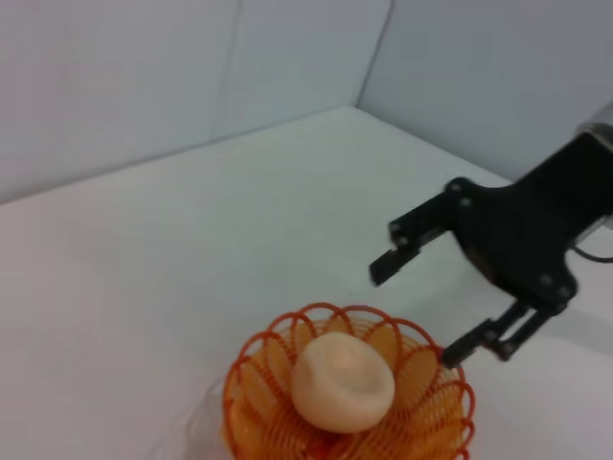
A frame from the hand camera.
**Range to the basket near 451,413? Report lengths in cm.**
35.9

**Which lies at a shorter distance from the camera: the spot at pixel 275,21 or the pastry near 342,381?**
pastry near 342,381

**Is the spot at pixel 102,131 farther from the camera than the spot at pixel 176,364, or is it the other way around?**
spot at pixel 102,131

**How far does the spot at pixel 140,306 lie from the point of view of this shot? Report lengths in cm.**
41.2

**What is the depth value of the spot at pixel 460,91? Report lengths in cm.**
89.0

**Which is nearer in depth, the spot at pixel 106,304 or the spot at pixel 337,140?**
spot at pixel 106,304

